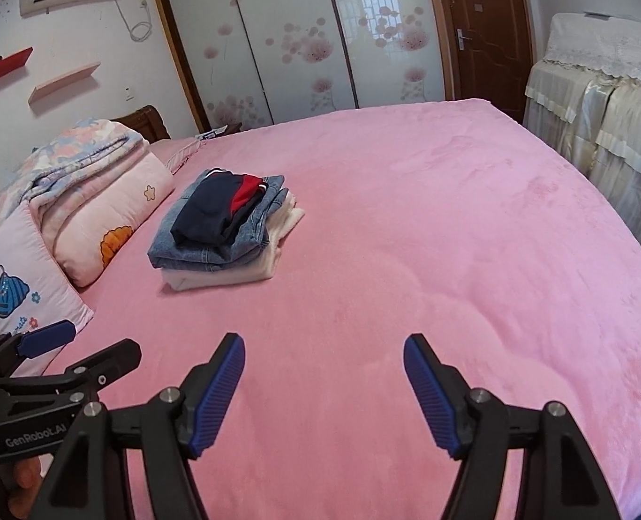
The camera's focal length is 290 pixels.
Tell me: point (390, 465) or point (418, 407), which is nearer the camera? point (390, 465)
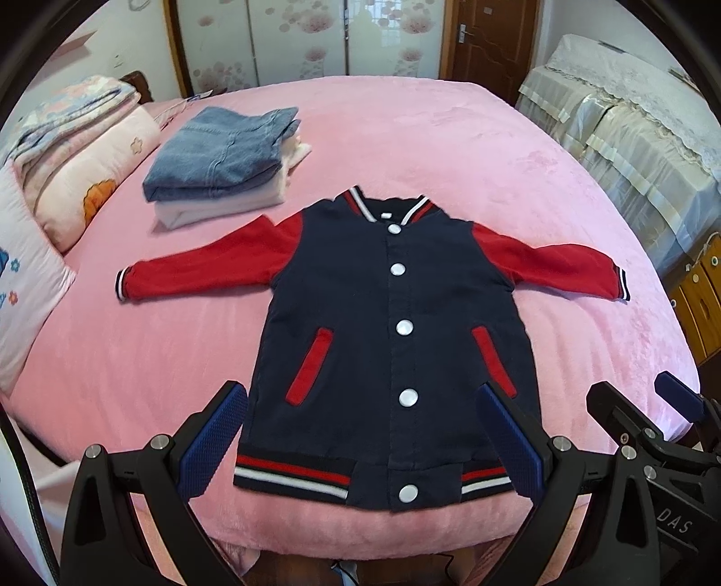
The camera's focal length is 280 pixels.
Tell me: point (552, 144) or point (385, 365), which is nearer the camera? point (385, 365)
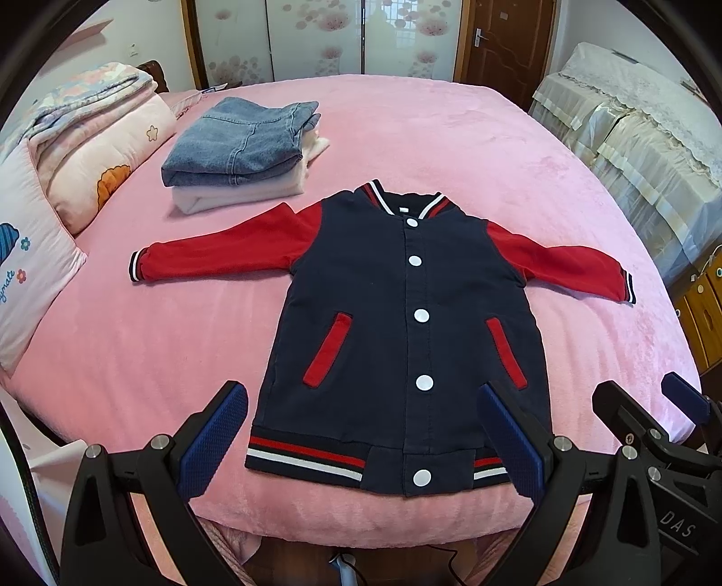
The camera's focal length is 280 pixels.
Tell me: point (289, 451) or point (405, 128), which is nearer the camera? point (289, 451)
